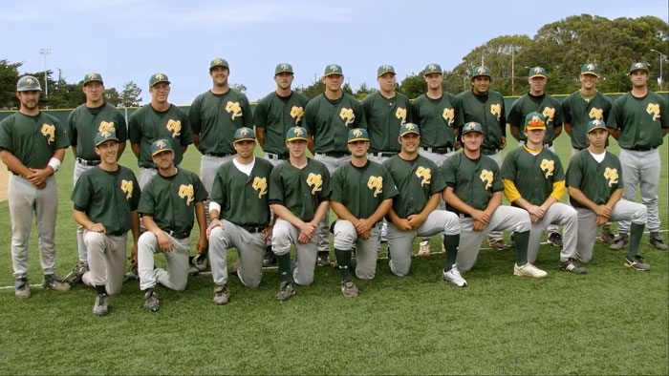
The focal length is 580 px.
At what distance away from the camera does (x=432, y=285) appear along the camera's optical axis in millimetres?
5562

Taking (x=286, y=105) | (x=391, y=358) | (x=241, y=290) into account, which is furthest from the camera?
(x=286, y=105)

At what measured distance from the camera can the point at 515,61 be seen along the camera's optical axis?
6875cm

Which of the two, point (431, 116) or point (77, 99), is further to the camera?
point (77, 99)

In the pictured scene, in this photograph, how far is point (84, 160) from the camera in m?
6.00

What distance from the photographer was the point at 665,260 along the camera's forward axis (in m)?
6.26

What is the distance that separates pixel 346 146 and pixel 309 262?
1514mm

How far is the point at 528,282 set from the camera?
5.61 metres

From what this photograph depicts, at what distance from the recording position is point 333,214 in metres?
10.2

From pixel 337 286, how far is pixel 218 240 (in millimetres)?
1233

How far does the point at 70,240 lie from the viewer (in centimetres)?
814

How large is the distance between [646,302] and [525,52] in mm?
67196

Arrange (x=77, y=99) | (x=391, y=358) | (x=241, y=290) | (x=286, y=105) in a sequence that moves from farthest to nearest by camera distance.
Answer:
(x=77, y=99)
(x=286, y=105)
(x=241, y=290)
(x=391, y=358)

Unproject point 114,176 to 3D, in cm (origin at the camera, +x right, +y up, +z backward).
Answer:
(-205, 11, -542)

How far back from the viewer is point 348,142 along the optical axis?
228 inches

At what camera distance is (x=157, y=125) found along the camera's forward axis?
20.1ft

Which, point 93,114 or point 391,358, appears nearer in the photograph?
point 391,358

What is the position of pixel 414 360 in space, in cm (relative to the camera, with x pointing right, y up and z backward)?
(53, -115, -389)

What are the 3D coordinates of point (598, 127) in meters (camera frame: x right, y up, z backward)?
(2.84, 0.65, -6.27)

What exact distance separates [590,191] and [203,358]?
445 cm

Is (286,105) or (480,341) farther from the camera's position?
(286,105)

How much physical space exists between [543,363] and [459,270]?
2.25 meters

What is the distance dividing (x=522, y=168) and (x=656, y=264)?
170 cm
